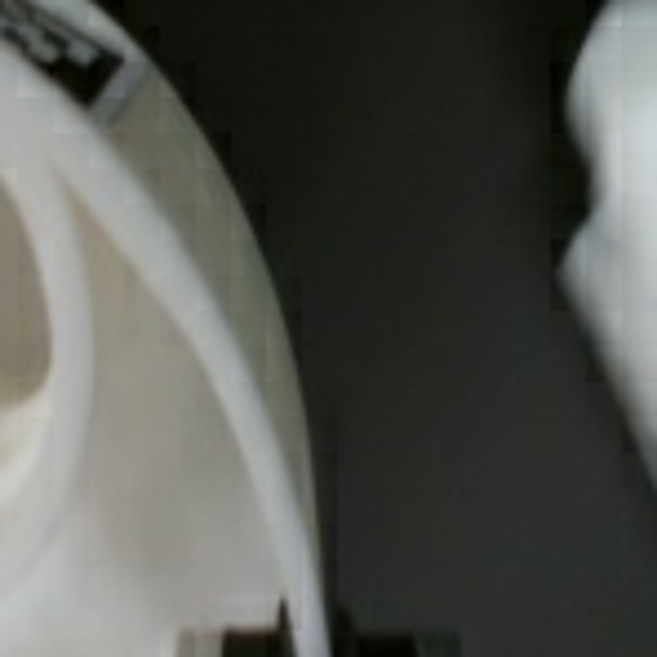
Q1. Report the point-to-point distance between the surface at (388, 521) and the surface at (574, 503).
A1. Around 4.3 cm.

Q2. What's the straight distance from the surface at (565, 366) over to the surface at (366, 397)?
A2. Around 4.5 cm.

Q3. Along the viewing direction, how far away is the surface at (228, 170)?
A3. Around 14.8 cm.

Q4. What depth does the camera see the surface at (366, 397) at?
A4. Around 15.9 cm.

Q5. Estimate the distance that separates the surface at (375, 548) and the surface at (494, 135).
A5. Around 5.9 cm.

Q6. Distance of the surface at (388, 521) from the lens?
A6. Around 16.5 cm.

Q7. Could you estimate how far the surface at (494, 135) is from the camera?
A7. Around 15.2 cm.

